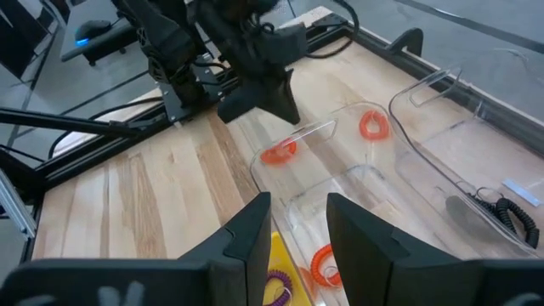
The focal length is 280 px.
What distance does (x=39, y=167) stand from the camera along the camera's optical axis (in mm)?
565

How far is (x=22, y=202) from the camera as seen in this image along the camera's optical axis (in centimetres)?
49.9

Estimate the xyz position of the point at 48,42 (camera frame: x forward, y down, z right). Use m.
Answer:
(3.987, -1.642, -3.291)

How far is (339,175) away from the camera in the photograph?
39.6cm

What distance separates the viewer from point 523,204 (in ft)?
1.006

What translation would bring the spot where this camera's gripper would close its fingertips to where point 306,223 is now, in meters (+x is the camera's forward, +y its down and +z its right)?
(0.256, 0.071, 0.033)

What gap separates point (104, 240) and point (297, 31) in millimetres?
426

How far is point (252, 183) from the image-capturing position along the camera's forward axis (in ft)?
1.411

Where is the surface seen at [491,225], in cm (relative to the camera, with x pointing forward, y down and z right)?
(29.4, 7.6, 23.5)

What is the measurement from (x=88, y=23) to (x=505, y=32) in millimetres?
2435

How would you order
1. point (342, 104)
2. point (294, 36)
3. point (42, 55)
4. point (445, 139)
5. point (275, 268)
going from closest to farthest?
point (294, 36)
point (275, 268)
point (445, 139)
point (342, 104)
point (42, 55)

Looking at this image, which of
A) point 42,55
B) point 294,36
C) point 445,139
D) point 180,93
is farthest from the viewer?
point 42,55

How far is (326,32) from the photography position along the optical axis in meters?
0.612

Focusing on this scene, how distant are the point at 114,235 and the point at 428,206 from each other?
1.516ft

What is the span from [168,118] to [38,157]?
1.040 ft

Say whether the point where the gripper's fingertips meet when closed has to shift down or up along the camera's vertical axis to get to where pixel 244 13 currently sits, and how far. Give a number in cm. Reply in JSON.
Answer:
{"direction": "up", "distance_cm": 17.0}

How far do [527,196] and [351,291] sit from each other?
35.1cm

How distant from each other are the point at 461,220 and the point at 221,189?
0.323 metres

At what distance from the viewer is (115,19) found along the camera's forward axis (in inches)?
35.91

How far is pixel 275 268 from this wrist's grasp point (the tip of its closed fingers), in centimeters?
24.9

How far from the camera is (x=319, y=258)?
0.322 meters

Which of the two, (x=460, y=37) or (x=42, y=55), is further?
(x=42, y=55)

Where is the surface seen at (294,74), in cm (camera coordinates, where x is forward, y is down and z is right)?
(57.7, -16.9, 4.4)

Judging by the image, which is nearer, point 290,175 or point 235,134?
point 290,175

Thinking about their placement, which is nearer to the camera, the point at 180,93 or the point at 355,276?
the point at 355,276

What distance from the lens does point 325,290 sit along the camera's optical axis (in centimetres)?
30.7

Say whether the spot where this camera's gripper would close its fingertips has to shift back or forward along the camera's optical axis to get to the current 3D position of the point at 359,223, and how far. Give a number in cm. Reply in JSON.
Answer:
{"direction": "back", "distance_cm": 3.2}
